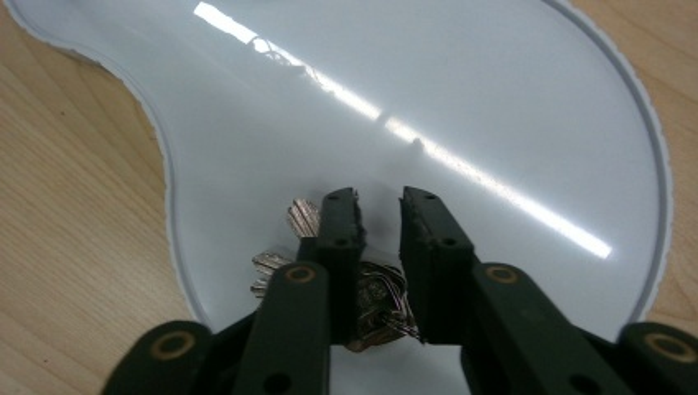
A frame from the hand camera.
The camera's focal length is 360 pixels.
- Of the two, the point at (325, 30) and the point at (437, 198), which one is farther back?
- The point at (325, 30).
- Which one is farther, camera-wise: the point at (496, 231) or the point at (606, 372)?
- The point at (496, 231).
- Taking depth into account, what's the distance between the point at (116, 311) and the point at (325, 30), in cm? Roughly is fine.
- 14cm.
